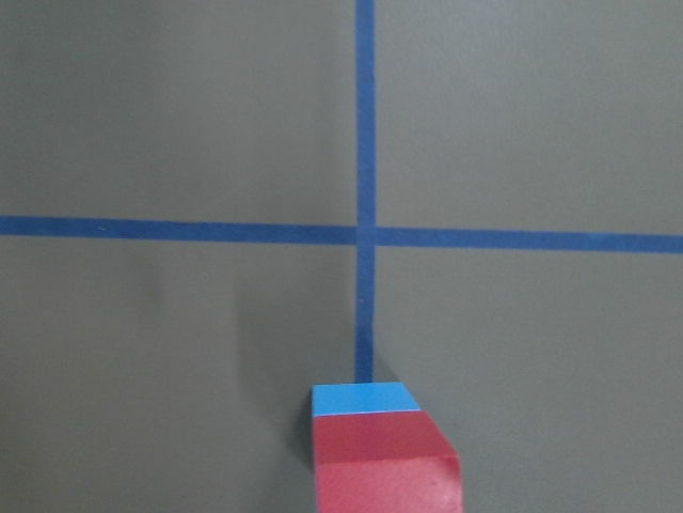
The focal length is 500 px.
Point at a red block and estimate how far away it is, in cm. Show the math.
Location: (380, 462)
Opposite edges: (315, 462), (458, 462)
Size in pixels = 458 - 315 = 143 px
Physical size ≈ 5.0 cm
Depth = focal length × physical size / size in pixels = 500 × 5.0 / 143 = 17.5 cm
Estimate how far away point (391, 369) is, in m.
0.264
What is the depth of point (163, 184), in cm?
25.6
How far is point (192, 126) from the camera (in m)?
0.256
